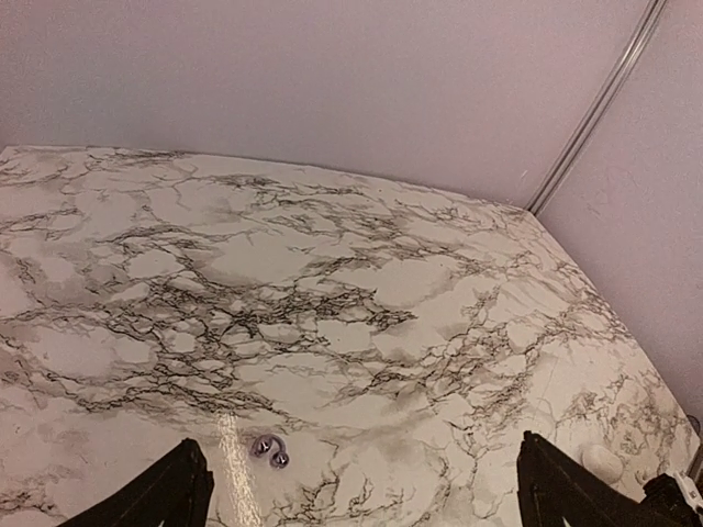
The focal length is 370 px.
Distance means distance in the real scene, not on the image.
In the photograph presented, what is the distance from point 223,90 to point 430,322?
422mm

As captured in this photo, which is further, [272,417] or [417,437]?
[417,437]

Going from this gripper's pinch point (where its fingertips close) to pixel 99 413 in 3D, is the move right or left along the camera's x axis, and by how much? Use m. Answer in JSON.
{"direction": "left", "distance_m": 0.190}

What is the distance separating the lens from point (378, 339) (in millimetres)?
376

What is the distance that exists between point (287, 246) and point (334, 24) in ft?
1.076

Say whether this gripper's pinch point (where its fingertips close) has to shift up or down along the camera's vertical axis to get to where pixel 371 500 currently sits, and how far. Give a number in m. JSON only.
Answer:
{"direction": "down", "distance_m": 0.122}

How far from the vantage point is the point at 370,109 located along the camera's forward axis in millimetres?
572

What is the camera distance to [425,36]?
1.657 feet

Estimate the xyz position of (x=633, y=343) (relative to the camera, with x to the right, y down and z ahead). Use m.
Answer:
(0.566, 0.148, 0.611)

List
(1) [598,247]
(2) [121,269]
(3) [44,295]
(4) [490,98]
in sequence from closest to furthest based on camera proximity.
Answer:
1. (3) [44,295]
2. (2) [121,269]
3. (4) [490,98]
4. (1) [598,247]

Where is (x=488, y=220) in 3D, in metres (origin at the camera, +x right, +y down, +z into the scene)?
(0.266, -0.104, 0.724)

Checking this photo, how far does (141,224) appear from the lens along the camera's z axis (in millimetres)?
363

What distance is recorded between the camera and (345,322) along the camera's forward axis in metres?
0.377

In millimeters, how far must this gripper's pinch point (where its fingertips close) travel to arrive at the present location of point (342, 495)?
189

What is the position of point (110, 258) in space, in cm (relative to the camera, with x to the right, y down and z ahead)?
(-24.7, -1.3, 31.4)

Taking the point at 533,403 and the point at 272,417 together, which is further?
the point at 533,403

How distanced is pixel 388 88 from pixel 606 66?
577 mm

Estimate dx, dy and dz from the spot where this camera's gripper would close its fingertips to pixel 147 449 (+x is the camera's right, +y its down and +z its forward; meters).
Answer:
(-0.149, 0.072, 0.119)

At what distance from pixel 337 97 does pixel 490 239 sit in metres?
0.370

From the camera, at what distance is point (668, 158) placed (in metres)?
0.586

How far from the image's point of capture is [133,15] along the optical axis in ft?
1.099

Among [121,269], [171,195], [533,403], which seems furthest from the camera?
[171,195]

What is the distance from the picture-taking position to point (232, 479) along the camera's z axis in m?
0.223

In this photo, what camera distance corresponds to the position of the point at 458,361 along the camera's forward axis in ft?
1.297

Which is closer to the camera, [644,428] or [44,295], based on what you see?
[44,295]

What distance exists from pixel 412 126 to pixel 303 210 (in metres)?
0.276

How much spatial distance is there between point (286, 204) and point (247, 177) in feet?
0.254
